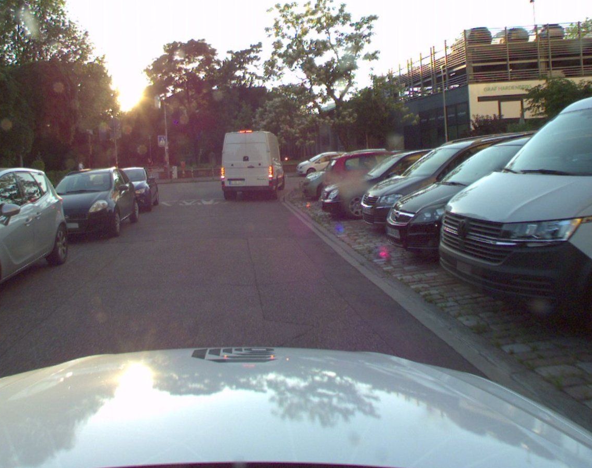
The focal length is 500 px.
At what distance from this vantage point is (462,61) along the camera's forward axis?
3950 cm

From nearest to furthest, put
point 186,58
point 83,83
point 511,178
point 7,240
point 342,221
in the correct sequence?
1. point 511,178
2. point 7,240
3. point 342,221
4. point 83,83
5. point 186,58

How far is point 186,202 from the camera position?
18.5 metres

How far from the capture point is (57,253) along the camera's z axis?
7522mm

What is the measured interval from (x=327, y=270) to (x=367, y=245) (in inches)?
78.7

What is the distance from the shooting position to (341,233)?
10.6 meters

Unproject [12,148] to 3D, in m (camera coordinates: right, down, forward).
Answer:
(-9.68, -2.79, 15.82)

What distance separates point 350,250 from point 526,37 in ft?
121

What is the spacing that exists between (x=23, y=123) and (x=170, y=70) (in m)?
38.3

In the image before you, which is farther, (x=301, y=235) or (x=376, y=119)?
(x=376, y=119)

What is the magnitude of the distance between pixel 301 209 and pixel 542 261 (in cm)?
1149

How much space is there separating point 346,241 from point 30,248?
5552 millimetres

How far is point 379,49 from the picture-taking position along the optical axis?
34794 mm

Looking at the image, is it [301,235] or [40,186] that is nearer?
[40,186]

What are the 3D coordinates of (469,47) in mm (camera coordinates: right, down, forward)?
(12688, -13718, 37855)

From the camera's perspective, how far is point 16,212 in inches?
224

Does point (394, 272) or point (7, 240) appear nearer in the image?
point (7, 240)

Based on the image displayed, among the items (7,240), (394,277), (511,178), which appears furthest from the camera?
(394,277)

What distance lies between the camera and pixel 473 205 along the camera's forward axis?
16.2 ft

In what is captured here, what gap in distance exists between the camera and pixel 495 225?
4.55m

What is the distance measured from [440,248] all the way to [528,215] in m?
1.11

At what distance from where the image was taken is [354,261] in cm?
817

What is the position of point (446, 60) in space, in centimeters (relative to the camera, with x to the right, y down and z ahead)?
(1191, -1382, 4097)
